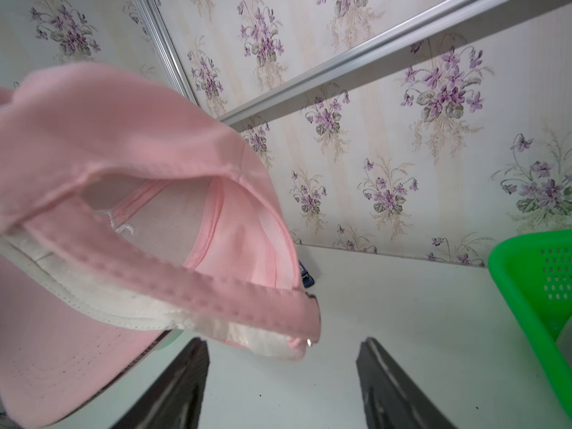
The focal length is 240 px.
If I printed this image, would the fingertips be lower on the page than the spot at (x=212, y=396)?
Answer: no
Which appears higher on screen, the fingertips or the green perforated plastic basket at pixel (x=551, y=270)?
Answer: the green perforated plastic basket at pixel (x=551, y=270)
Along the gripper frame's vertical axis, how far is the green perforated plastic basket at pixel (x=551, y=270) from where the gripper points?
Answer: down: 114 mm
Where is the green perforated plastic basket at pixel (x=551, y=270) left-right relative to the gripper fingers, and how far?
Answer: right: 353 mm
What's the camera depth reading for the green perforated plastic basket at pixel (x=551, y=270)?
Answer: about 312 mm
